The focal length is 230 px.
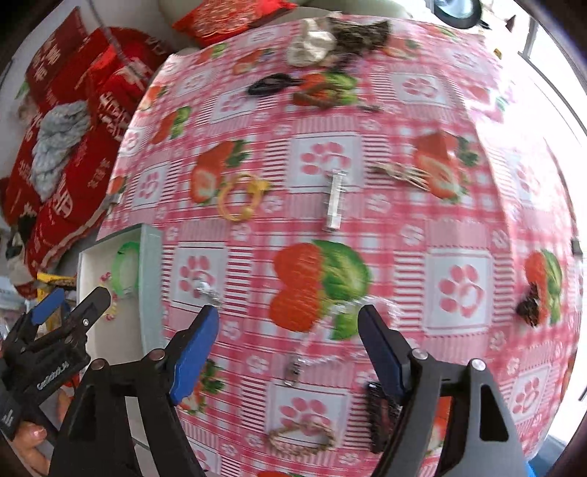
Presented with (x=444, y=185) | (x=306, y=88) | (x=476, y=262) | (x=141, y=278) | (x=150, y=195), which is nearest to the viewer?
(x=476, y=262)

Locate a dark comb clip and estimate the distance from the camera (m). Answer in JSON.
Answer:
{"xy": [381, 414], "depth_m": 0.140}

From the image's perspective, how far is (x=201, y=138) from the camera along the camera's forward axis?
269 mm

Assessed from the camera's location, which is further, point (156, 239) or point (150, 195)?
point (150, 195)

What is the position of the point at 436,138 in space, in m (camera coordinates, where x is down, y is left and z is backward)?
(-0.118, -0.156, -0.177)

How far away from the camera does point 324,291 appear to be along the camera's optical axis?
0.18 meters

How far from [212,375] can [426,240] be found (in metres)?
0.24

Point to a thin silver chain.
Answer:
[315,352]

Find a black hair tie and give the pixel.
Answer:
[271, 83]

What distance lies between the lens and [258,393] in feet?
0.59

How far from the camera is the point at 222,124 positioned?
262mm

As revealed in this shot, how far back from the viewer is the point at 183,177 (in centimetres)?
26.1

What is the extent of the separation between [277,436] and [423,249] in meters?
0.22

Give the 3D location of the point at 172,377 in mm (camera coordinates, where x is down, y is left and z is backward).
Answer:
(44, 40, -63)

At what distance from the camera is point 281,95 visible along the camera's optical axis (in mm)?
246

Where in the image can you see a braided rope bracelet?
(300, 434)

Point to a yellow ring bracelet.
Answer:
(238,198)

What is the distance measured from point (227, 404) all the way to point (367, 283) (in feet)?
0.60

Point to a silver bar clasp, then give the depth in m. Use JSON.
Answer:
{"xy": [334, 202], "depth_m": 0.193}

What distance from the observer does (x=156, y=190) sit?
275mm

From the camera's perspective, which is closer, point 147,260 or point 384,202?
point 384,202

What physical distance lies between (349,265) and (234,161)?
17.0 centimetres

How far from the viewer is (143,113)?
347 millimetres
